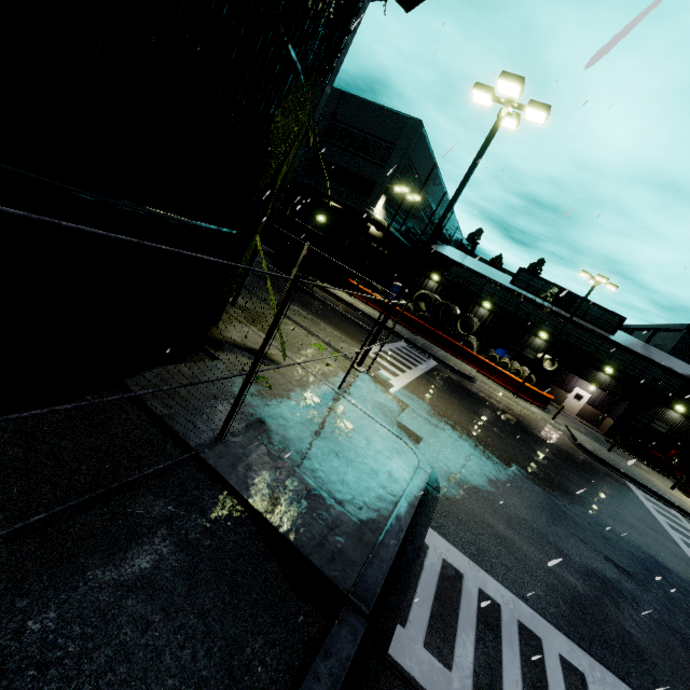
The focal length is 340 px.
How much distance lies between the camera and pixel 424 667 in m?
4.23

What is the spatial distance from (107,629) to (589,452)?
2480 cm

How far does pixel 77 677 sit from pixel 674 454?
133 ft

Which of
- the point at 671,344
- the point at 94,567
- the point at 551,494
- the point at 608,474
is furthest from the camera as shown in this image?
the point at 671,344

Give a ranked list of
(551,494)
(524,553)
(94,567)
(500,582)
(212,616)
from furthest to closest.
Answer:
(551,494), (524,553), (500,582), (212,616), (94,567)

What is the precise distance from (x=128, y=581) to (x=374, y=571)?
300 centimetres

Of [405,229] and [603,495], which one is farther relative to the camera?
[405,229]

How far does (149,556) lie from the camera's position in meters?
3.70

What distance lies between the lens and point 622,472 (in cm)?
2006

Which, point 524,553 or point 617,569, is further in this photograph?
point 617,569

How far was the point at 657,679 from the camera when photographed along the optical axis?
20.0ft

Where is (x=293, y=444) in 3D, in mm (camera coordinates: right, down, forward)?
(-971, 1890, 6539)

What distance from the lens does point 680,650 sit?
7262 mm

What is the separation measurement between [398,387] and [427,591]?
29.6 ft

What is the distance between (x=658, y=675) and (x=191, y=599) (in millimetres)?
8371

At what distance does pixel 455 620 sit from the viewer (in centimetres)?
509

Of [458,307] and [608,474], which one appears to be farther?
[458,307]

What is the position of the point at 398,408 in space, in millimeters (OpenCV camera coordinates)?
(1814, 2144, 11727)

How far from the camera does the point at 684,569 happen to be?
38.0 feet

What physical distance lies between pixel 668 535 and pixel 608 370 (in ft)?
68.4

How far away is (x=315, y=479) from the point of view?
5953 millimetres

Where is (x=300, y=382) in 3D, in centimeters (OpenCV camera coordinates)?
(-119, 99, 919)

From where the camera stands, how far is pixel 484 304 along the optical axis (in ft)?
116
